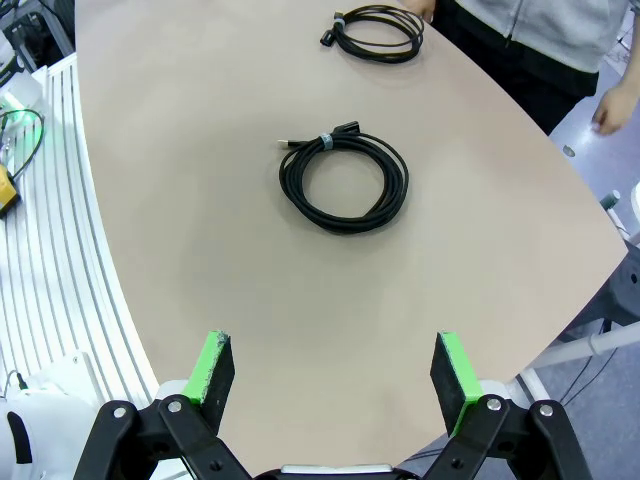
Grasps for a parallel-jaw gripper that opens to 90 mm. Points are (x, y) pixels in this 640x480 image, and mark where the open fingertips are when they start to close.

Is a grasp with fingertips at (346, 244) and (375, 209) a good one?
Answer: No

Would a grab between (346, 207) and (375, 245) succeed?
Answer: Yes

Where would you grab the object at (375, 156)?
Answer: [[374, 184], [414, 192]]

